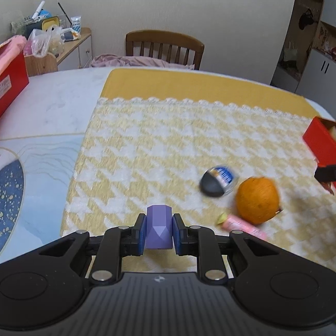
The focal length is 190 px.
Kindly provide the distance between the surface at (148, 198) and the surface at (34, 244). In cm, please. around 14.6 centimetres
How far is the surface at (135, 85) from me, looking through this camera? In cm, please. around 40.5 centimetres
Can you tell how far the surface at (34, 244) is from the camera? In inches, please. around 6.4 inches
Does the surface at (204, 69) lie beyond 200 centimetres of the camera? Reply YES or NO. NO
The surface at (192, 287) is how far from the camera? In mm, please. around 54 millimetres
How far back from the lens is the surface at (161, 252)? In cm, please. around 18.1 centimetres
